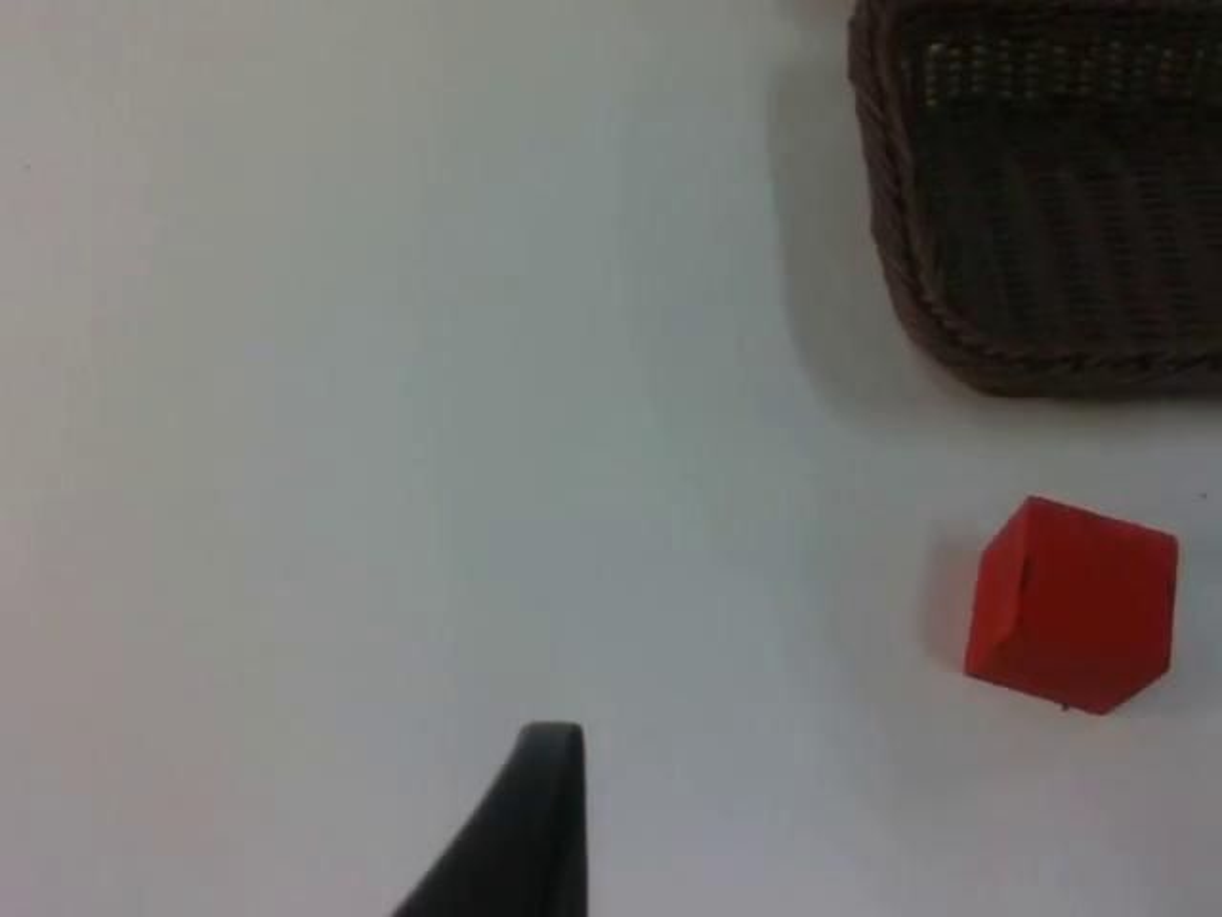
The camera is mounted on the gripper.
Query: Quick one: depth of the red cube? Answer in millimetres. A rough figure will do. Answer in a sentence.
Result: Its depth is about 371 mm.
Query: Estimate the red cube's real width, not how big it looks in the image. Answer in millimetres. A rough figure will do. Answer in a sentence.
Result: It's about 67 mm across.
